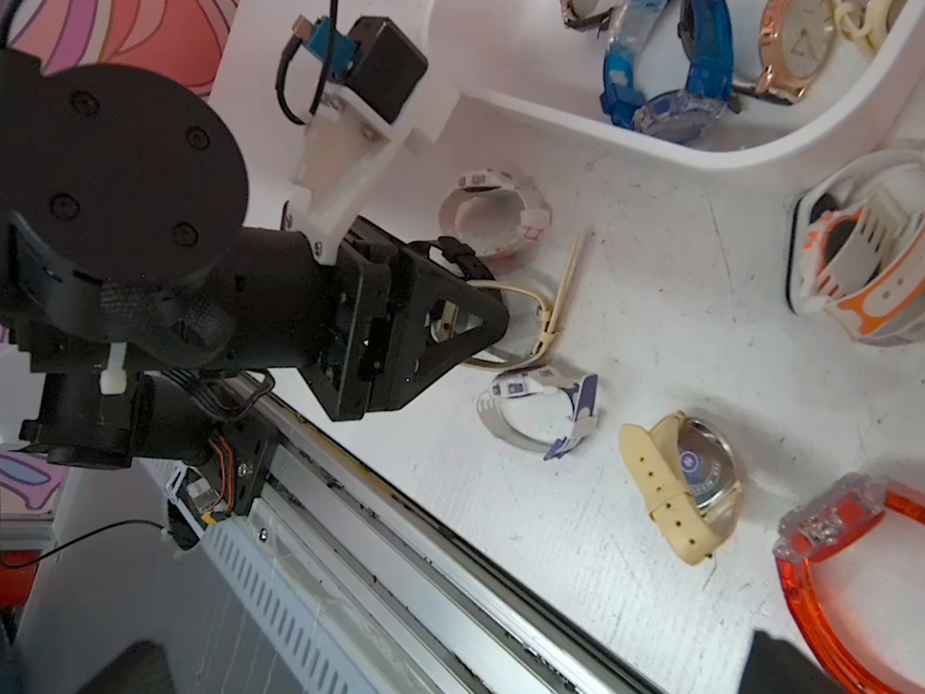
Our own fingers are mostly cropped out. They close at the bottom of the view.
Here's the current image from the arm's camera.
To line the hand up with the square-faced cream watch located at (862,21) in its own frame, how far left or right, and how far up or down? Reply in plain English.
The sideways and vertical offset from the gripper's axis to the square-faced cream watch located at (862,21) is 15.6 cm to the right and 7.9 cm up.
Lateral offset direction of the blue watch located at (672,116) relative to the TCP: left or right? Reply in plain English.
To line up with the blue watch located at (672,116), the gripper must shift right.
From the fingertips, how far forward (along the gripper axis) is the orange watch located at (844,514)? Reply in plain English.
The fingertips would come level with the orange watch located at (844,514) after a forward move of 9.5 cm.
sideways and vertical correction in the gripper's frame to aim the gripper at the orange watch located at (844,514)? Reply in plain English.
To center the orange watch located at (844,514) on the tool axis, the gripper moves 12.2 cm to the right and 5.6 cm down.
